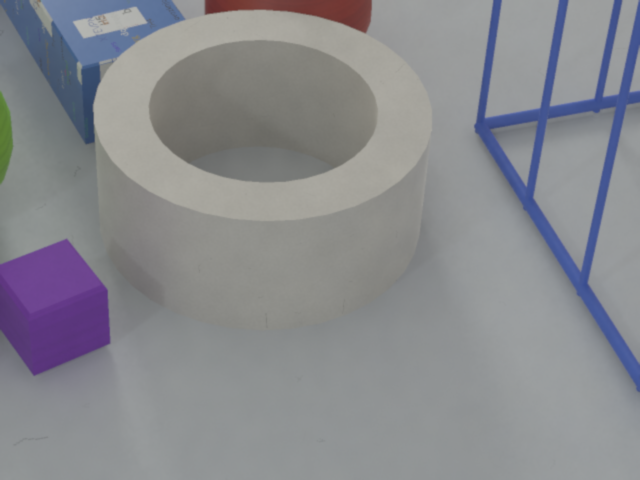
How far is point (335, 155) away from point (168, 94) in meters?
0.068

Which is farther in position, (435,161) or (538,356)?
(435,161)

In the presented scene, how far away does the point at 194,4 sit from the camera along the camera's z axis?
0.678 m

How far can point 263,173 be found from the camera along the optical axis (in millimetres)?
602

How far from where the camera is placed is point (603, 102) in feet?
2.082

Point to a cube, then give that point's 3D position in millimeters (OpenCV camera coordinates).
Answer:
[52, 307], at (-82, 21, 510)

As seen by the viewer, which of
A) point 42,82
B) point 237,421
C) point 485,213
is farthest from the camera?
point 42,82

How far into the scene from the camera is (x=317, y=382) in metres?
0.528

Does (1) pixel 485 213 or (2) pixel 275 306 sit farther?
(1) pixel 485 213

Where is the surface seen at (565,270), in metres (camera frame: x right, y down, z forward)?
(0.083, 0.010, 0.567)

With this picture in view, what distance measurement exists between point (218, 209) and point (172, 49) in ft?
0.276

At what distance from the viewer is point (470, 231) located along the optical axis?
58.4 centimetres

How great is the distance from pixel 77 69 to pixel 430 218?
13.5cm

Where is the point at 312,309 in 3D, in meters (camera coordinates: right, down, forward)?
(-0.002, 0.023, 0.542)

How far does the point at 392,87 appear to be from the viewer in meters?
0.564

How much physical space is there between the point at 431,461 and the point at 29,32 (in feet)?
0.804

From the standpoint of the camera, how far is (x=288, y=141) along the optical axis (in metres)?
0.610

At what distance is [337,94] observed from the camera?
584 millimetres
